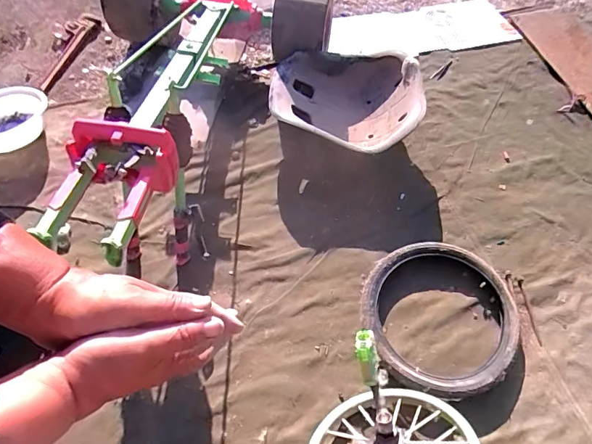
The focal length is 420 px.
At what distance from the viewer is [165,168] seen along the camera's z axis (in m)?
0.891

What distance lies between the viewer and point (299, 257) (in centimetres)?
110.7

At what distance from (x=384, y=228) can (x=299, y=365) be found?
0.422 metres

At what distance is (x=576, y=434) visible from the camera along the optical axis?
0.850 metres

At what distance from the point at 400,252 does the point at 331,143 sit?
0.383 meters

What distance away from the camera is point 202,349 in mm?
405

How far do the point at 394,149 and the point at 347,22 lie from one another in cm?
74.2

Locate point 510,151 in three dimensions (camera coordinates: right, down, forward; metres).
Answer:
(0.632, -0.208, 1.197)

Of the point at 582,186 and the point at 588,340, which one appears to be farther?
the point at 582,186

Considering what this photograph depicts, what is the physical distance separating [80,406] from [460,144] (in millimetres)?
1168

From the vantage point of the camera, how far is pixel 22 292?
32.7 centimetres

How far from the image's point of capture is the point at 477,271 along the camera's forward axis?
101.4cm

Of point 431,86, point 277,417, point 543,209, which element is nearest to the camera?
point 277,417

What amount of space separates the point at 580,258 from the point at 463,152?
0.420 meters

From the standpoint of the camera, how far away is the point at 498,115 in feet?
4.089

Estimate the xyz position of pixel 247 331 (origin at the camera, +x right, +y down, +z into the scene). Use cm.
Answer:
(-11.5, 26.1, 102.0)

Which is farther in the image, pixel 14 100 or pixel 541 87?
pixel 14 100

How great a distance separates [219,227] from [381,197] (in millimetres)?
452

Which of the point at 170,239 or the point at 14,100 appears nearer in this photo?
the point at 170,239

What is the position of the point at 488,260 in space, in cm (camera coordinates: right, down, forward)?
(50.3, 10.1, 106.4)

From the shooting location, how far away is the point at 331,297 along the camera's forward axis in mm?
1038

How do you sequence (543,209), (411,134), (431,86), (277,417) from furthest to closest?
(431,86) → (411,134) → (543,209) → (277,417)

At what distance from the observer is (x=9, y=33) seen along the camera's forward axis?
1637 mm
